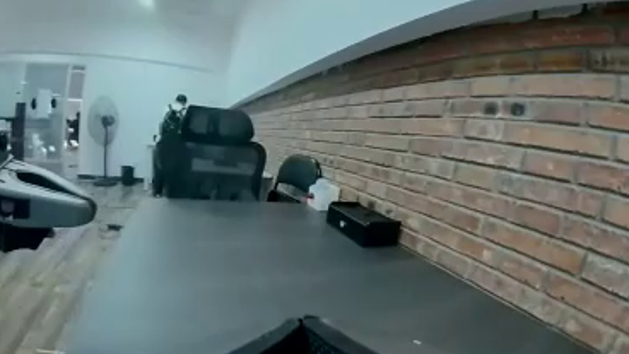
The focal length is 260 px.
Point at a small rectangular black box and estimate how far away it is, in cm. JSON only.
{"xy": [371, 230], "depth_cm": 76.4}
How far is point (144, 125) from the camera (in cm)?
368.5
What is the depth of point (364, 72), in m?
1.029
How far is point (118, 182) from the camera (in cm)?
372.7
